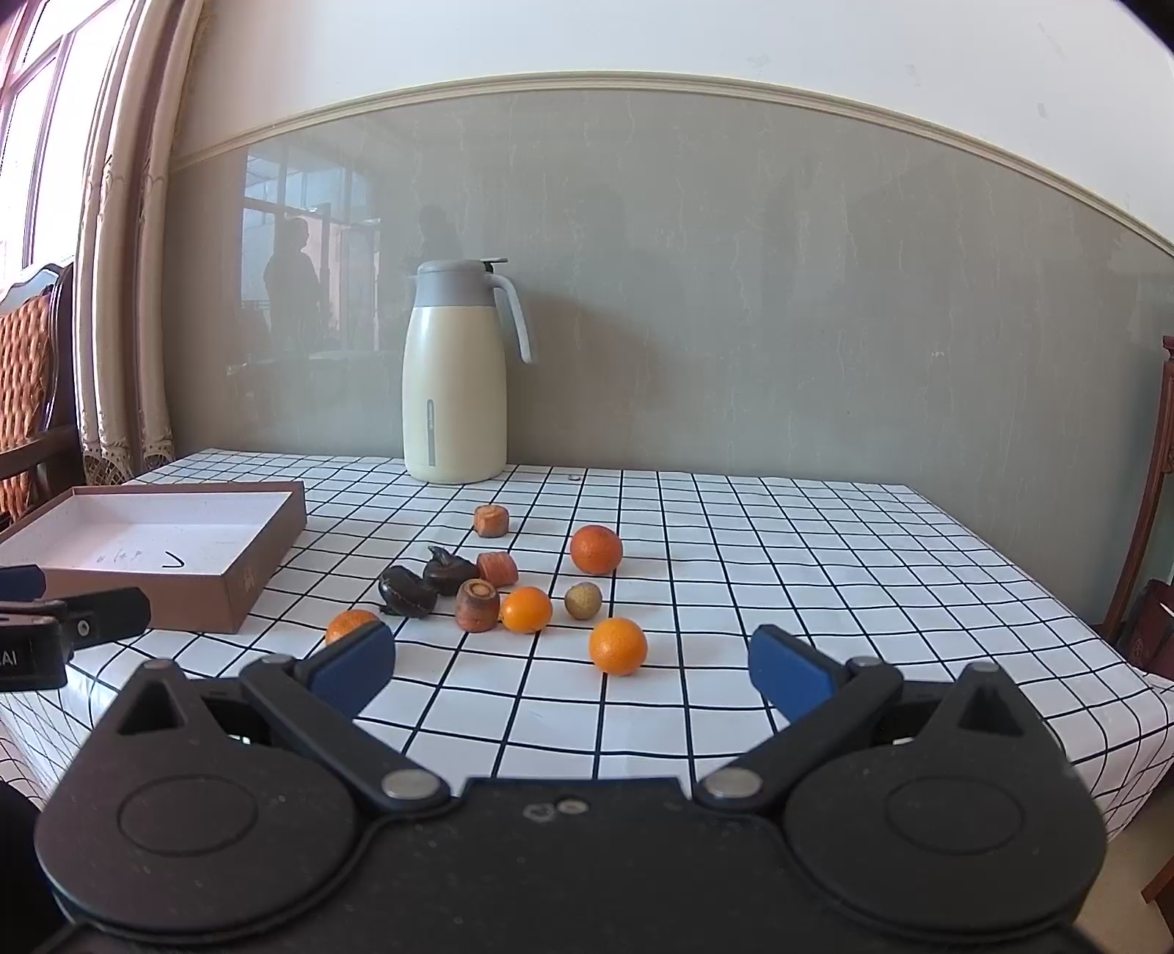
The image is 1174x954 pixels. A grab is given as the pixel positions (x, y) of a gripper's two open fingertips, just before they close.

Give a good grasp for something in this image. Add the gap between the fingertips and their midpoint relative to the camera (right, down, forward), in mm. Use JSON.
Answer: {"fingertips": [[575, 636], [662, 686]], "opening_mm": 73, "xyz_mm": [24, 97, 322]}

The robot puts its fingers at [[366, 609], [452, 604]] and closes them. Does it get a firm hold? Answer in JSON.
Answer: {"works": true}

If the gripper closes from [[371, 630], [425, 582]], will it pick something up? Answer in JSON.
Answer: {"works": true}

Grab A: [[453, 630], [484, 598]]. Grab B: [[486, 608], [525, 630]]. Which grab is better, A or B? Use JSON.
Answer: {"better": "A", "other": "too_narrow"}

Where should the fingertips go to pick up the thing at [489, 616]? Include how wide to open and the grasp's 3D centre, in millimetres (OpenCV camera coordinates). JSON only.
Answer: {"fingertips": [[446, 613], [565, 623]], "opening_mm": 84, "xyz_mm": [-49, 80, 366]}

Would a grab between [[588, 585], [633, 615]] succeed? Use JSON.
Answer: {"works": false, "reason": "misses"}

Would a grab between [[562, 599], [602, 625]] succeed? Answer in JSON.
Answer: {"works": true}

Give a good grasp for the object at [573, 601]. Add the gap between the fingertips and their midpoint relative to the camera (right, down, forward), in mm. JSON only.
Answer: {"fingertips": [[561, 595], [606, 628]], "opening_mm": 55, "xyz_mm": [4, 78, 381]}

